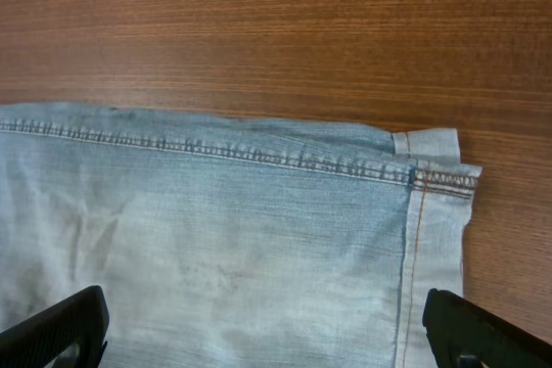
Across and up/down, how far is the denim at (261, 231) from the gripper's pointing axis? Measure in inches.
left: 0.3 and down: 2.1

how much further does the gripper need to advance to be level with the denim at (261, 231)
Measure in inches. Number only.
4.8

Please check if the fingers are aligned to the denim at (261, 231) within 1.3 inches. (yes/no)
No.

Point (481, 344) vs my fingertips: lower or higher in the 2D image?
Lower.

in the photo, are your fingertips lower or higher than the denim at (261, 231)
Lower.

